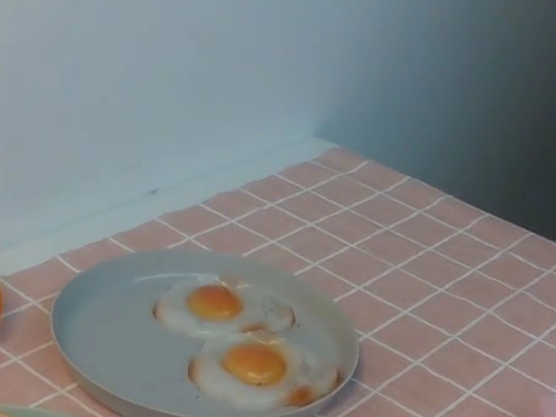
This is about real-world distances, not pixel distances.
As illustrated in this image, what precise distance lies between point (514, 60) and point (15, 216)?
2.247 ft

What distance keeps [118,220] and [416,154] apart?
0.432 meters

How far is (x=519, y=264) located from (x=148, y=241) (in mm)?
338

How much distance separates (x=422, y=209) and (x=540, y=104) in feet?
1.318

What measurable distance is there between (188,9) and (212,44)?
45mm

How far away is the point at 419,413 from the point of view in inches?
28.01

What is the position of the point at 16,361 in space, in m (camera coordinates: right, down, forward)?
(-0.160, 0.093, 0.660)

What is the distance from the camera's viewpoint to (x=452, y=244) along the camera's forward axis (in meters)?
0.968

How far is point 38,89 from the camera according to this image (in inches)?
28.43

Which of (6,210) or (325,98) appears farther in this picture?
(325,98)

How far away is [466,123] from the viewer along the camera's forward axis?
48.08 inches

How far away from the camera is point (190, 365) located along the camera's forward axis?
2.261 ft

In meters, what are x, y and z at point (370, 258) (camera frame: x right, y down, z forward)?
(0.076, 0.042, 0.903)

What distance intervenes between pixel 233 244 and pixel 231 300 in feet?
0.349

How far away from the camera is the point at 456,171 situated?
4.113ft

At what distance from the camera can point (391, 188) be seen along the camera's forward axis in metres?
1.051

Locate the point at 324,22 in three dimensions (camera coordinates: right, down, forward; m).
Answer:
(0.039, -0.156, 0.937)

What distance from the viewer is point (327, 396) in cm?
65.7

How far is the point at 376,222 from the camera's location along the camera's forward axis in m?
0.973
